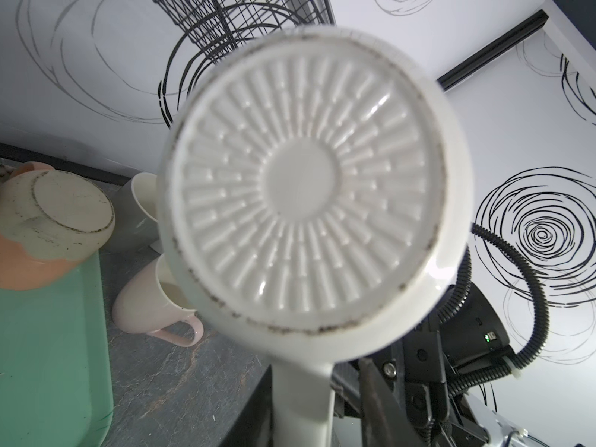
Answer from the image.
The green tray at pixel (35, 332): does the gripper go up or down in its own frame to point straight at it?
Down.

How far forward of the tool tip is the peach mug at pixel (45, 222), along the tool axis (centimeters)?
13.7 cm.

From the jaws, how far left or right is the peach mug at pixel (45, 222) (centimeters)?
24.6 cm left.

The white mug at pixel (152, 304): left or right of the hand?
Left.

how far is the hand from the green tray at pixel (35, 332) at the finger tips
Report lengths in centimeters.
33.2 cm.

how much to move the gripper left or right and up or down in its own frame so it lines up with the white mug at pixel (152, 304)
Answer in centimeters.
19.8 cm left, 12.0 cm down.

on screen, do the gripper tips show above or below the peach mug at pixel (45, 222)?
Below.

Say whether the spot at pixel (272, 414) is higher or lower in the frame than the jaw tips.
Lower.

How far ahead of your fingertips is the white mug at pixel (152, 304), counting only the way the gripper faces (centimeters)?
15.9 cm.

